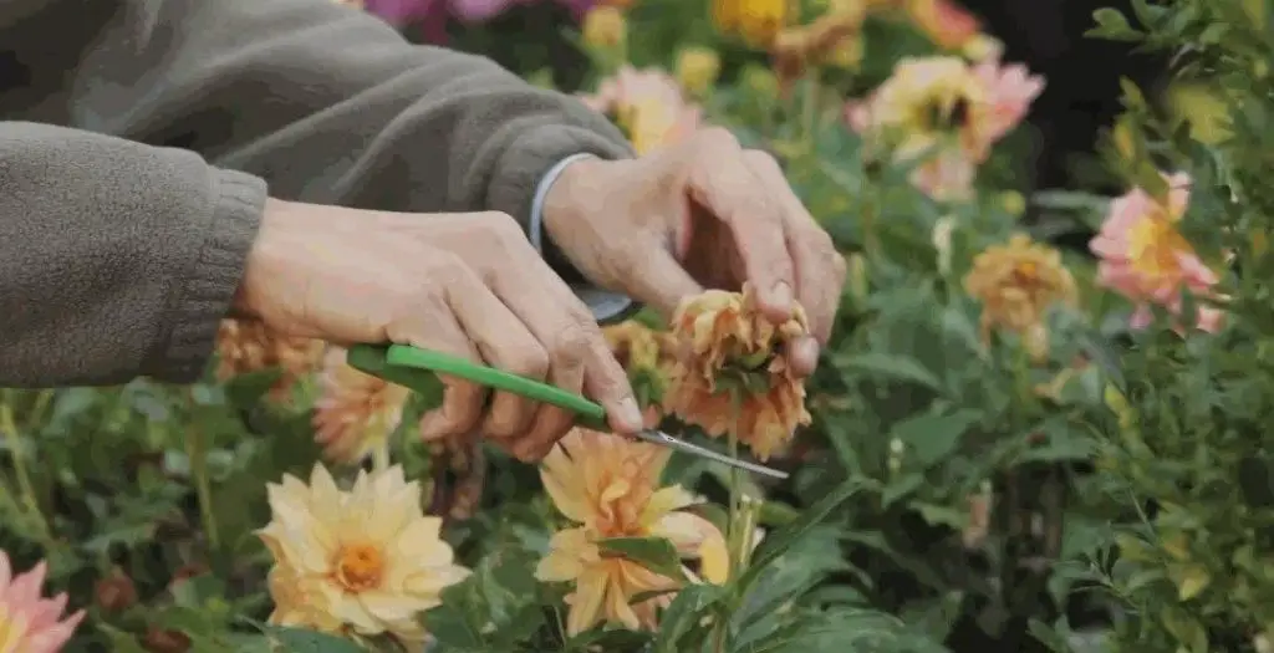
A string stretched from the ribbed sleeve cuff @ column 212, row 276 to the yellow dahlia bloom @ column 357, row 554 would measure sixteen centimetres.
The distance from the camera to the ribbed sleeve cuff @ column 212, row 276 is eighty-five centimetres.
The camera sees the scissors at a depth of eighty-six centimetres.
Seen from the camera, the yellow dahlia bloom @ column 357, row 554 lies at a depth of ninety-five centimetres.
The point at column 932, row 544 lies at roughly one hundred sixteen centimetres from the camera.
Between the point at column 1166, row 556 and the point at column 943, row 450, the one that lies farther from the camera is the point at column 943, row 450.
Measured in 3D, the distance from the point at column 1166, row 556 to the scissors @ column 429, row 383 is thirty-one centimetres.
